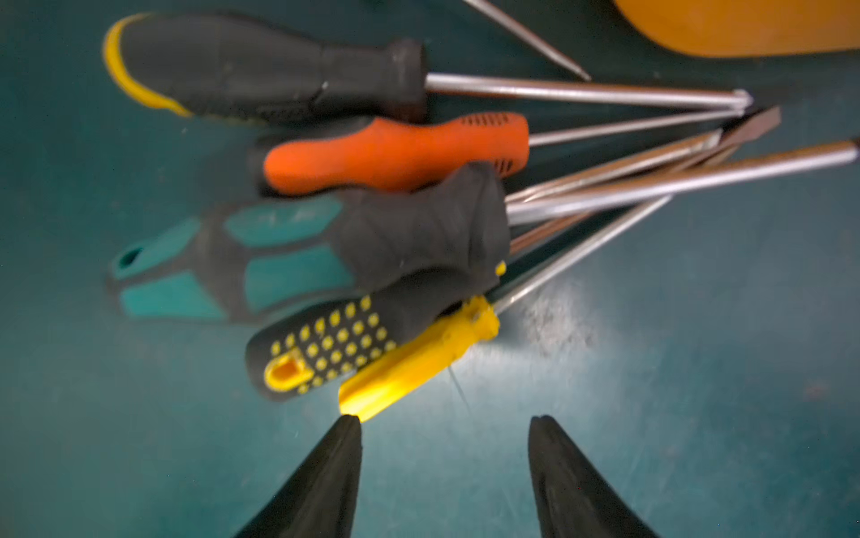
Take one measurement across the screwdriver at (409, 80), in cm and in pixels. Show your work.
Physical span ≈ 19.1 cm
Endpoints: (103, 56), (745, 107)
Apparent span = √((745 - 103)² + (107 - 56)²) = 644 px
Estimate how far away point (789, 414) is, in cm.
13.2
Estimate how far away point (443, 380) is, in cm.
13.6
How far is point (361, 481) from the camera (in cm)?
15.4
